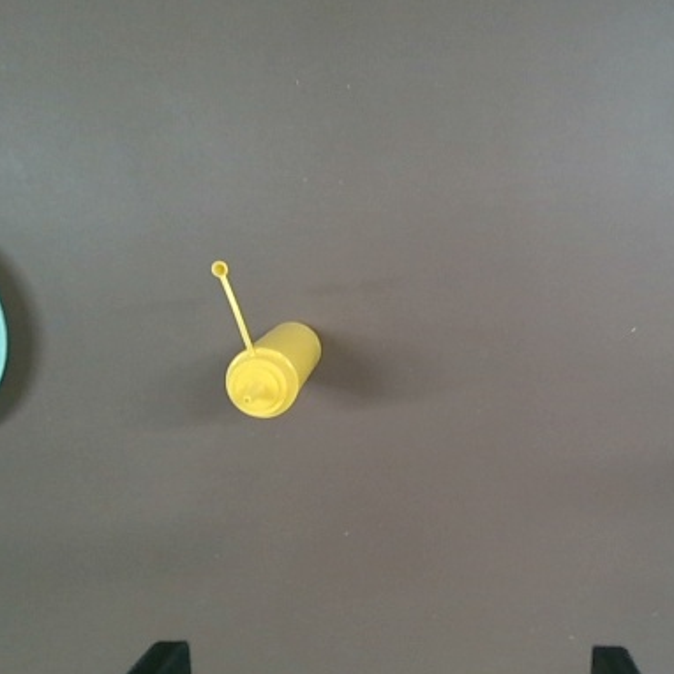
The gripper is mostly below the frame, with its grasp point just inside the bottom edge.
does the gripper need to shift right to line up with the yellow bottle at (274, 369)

No.

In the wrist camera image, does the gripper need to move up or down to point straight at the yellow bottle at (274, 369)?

To point right at the yellow bottle at (274, 369), the image-frame shift for the gripper is up.

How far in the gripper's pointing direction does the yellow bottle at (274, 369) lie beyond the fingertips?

Along where the gripper points, the separation between its tips and the yellow bottle at (274, 369) is 28.3 cm.

